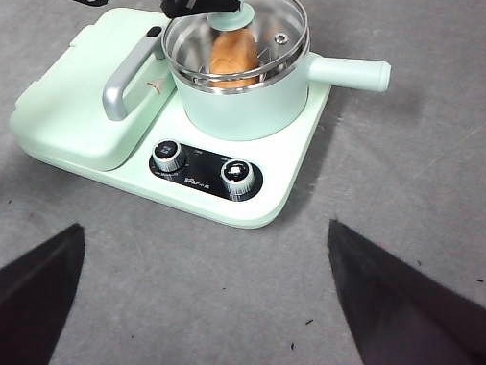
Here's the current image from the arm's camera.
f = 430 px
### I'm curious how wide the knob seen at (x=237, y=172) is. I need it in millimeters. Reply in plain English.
Side to side, the width of the knob seen at (x=237, y=172) is about 31 mm.

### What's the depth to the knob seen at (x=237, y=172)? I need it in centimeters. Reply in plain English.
Looking through the camera, the knob seen at (x=237, y=172) is about 44.6 cm away.

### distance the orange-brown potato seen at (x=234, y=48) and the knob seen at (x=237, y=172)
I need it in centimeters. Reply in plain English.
As the crow flies, the orange-brown potato seen at (x=234, y=48) to the knob seen at (x=237, y=172) is 13.3 cm.

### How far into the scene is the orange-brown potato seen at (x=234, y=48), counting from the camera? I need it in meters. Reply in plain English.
From the lens, the orange-brown potato seen at (x=234, y=48) is about 0.463 m away.

